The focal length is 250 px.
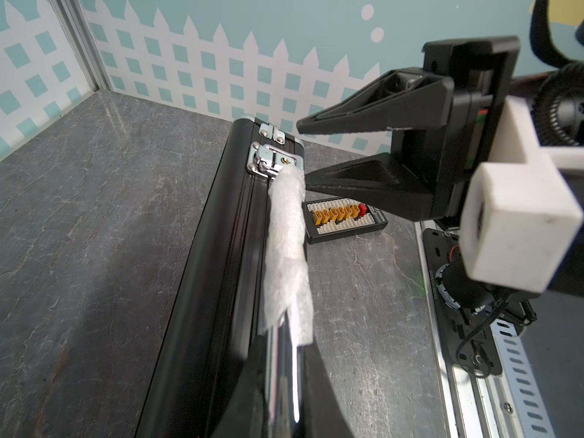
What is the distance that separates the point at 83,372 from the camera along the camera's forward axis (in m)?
0.253

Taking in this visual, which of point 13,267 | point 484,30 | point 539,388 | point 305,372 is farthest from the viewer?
point 484,30

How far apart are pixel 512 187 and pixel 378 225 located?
1.115ft

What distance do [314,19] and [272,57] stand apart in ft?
0.324

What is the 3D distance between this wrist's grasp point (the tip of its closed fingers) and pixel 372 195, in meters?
0.107

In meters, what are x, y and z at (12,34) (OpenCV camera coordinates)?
(-0.482, -0.297, 0.399)

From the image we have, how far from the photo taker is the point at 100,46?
0.522 meters

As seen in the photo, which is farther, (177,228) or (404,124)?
(177,228)

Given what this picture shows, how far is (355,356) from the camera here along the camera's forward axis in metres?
0.306

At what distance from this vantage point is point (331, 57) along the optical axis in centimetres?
46.1

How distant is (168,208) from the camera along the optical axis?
0.383 metres

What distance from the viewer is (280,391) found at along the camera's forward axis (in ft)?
0.213

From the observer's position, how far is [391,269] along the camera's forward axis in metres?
0.386

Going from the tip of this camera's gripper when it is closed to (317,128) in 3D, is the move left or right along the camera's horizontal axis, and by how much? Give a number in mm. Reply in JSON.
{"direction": "right", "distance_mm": 18}

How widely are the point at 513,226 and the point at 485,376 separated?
1.087 ft

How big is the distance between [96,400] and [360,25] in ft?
1.975

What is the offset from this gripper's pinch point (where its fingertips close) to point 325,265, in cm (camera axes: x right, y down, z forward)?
(5.3, 1.7, 27.3)

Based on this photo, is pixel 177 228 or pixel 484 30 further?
pixel 484 30

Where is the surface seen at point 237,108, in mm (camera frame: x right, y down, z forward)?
(-128, -244, 568)

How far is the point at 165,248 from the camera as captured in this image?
345 mm

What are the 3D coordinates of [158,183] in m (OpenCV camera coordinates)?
(-0.227, -0.057, 0.408)

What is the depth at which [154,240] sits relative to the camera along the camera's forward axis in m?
0.349

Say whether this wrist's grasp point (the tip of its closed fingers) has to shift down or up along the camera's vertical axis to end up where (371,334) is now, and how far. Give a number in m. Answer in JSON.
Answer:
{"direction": "down", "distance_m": 0.092}

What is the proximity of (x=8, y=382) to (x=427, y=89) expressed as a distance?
423 millimetres

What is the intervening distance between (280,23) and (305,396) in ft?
1.733

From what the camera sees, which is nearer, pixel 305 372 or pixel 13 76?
pixel 305 372

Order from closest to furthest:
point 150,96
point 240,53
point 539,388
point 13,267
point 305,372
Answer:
point 305,372 < point 13,267 < point 539,388 < point 240,53 < point 150,96
